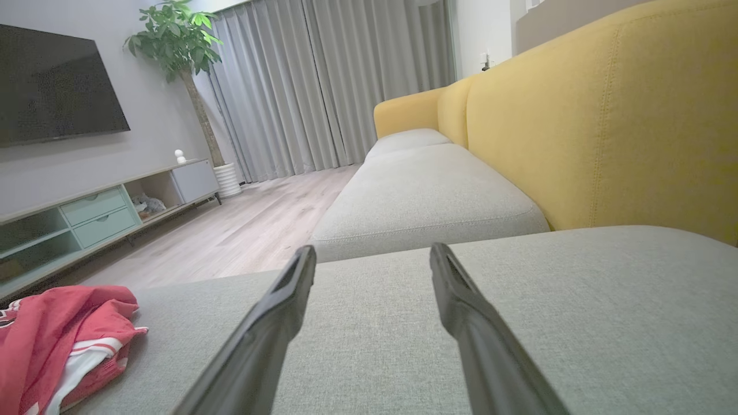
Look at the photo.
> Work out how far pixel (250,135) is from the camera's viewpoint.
approx. 12.1ft
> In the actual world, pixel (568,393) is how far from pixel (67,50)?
approx. 10.4ft
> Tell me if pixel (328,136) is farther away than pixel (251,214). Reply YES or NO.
YES
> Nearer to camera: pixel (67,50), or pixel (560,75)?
pixel (560,75)
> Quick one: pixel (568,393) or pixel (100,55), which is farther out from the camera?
pixel (100,55)
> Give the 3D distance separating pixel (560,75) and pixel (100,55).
approx. 10.3ft
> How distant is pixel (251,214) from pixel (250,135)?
approx. 6.0ft
